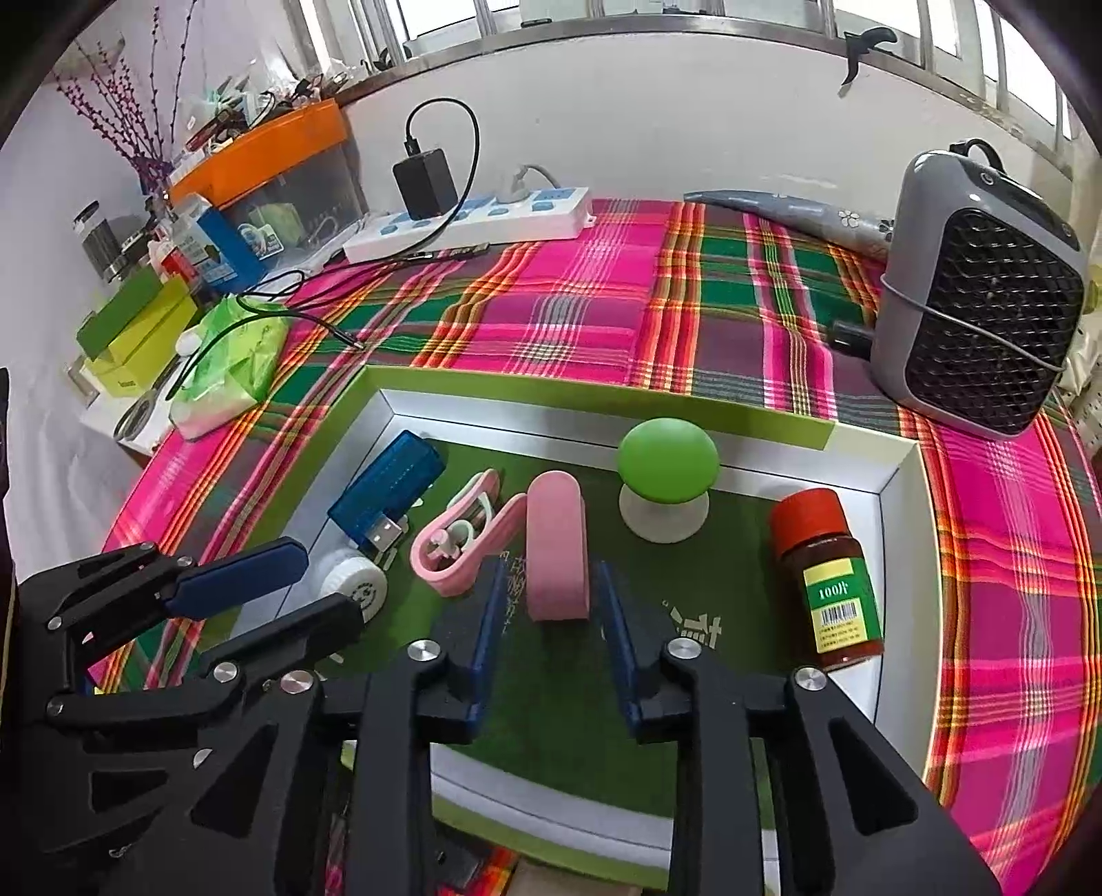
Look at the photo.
[INFO] the pink clip end-to-end length (cm): 5
[INFO] distance the pink clip located at (557, 551) to the tray located at (901, 524) (cm): 13
[INFO] width (the pink clip) (cm): 2
